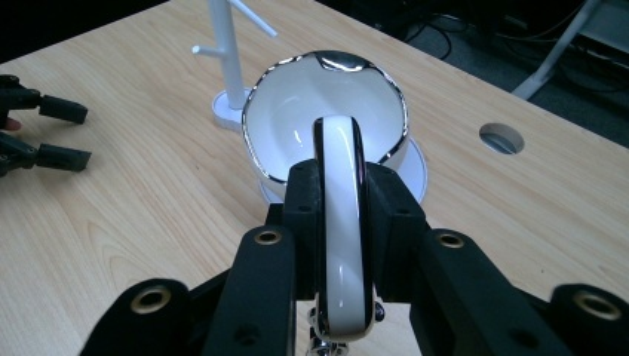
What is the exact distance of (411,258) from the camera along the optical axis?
7.8 cm

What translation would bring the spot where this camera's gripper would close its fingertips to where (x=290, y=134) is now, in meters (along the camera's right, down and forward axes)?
(-0.032, -0.048, 0.196)

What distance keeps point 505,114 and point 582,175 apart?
10.4 cm

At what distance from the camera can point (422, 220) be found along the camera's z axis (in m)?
0.075

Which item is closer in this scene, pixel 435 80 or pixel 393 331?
pixel 393 331

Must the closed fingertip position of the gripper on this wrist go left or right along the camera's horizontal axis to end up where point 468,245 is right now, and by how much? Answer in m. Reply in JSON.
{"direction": "right", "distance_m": 0.025}

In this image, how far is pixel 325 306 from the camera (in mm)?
83

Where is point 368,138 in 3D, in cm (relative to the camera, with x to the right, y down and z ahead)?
(4.8, -3.4, 28.1)

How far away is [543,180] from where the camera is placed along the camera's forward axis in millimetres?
333

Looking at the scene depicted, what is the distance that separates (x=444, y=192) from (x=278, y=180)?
178 millimetres

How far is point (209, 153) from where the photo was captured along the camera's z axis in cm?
34.7

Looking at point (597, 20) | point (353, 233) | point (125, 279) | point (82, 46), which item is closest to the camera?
point (353, 233)

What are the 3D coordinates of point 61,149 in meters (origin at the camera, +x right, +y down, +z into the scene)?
(-0.239, -0.027, 0.303)

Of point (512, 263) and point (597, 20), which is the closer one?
point (512, 263)

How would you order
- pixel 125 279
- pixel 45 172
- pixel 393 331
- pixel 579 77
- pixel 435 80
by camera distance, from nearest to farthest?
pixel 393 331, pixel 125 279, pixel 45 172, pixel 435 80, pixel 579 77

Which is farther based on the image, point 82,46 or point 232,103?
point 82,46

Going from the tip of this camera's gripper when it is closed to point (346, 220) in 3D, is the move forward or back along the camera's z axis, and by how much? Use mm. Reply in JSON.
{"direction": "back", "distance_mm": 22}

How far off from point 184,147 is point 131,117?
0.288 feet

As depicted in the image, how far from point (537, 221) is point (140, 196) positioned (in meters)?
0.383

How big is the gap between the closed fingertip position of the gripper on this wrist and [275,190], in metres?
0.146

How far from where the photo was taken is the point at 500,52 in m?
1.570

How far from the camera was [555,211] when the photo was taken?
0.310 m

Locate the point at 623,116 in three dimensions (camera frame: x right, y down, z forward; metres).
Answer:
(1.273, -0.252, 1.318)

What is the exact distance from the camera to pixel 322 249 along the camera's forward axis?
0.088 m

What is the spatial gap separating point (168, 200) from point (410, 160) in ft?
0.794

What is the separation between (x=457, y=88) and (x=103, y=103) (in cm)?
44.8

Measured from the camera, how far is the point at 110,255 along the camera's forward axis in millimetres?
277
